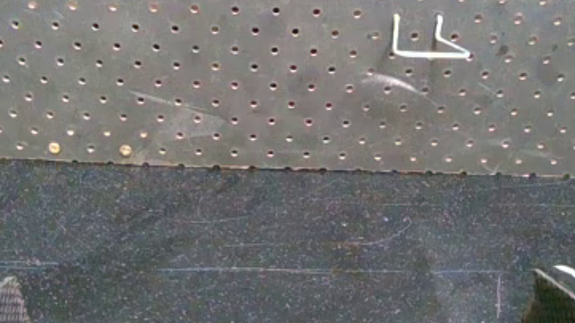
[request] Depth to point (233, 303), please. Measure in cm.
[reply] about 28.5 cm
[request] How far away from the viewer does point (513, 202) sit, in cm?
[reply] about 36.5 cm
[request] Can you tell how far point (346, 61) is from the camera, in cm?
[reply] about 34.3 cm
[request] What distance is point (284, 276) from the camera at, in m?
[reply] about 0.302 m
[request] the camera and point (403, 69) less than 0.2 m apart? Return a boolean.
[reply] false
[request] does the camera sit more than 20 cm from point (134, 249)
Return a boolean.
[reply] true
